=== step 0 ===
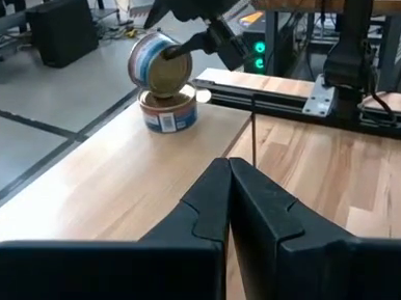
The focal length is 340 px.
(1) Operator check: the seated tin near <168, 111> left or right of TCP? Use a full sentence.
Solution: Compared with the jaws, the seated tin near <168, 111> is off to the left.
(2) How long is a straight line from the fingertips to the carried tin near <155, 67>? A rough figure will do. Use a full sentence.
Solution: The carried tin near <155, 67> lies roughly 35 centimeters from the fingertips.
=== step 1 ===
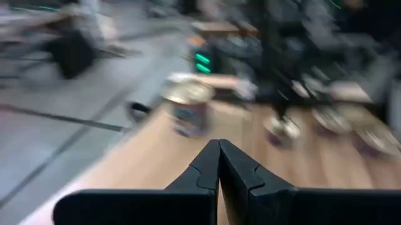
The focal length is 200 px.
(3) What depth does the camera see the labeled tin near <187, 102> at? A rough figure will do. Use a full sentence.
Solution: From the viewpoint of this photo, the labeled tin near <187, 102> is 50 centimeters away.
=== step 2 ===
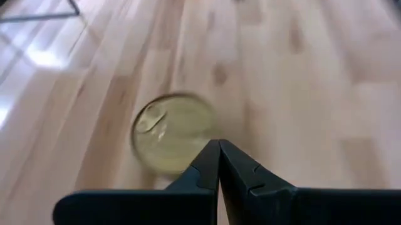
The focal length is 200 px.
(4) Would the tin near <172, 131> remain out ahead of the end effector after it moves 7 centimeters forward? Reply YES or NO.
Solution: YES
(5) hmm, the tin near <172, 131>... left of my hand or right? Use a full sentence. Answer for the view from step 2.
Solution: To bring the tool in line with the tin near <172, 131>, nudge it left.
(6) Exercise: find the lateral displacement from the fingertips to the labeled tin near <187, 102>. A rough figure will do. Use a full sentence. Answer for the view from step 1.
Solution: Centering the tool tip on the labeled tin near <187, 102> calls for a sideways translation of 5 centimeters left.
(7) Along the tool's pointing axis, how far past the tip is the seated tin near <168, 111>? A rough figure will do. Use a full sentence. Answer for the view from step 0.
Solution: Ignoring sideways offset, the seated tin near <168, 111> is ahead of the fingertips along the approach axis by 34 centimeters.
